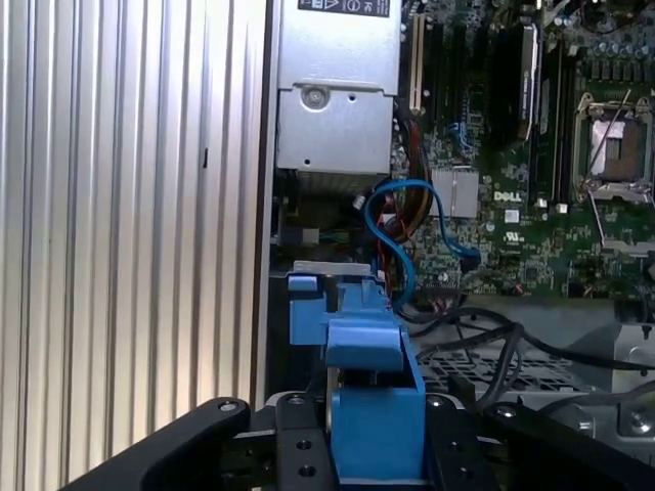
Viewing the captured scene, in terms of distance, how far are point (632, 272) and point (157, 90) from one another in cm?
48.4

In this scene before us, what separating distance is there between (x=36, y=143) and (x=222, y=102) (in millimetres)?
170

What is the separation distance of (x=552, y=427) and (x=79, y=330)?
388mm

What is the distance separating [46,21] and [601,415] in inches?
22.51

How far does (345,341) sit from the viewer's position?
11.0 cm

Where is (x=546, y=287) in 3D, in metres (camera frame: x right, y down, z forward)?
(0.210, 0.036, 0.386)

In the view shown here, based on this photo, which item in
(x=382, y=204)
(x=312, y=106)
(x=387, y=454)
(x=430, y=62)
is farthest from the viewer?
(x=430, y=62)

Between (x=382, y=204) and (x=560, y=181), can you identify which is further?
(x=560, y=181)

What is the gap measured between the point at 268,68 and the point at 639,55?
1.223 feet

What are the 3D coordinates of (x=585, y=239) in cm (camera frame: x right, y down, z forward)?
(25.0, -1.1, 38.7)

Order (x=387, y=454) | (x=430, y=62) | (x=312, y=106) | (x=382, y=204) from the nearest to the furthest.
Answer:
(x=387, y=454) → (x=312, y=106) → (x=382, y=204) → (x=430, y=62)

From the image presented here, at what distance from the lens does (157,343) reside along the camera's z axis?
37.2 cm

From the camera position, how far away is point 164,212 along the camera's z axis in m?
0.372

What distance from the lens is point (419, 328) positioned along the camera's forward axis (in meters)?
0.382

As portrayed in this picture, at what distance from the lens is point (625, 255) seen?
39.0 centimetres

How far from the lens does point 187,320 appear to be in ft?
1.227

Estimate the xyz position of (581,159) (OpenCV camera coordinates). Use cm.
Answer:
(24.2, -8.7, 38.1)

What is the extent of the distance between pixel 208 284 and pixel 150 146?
13.7cm

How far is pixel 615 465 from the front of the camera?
8.7cm

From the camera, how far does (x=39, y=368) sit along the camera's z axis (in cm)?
36.3

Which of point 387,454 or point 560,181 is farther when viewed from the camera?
point 560,181

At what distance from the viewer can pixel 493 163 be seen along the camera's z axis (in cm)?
37.6

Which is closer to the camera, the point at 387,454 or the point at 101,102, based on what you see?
the point at 387,454
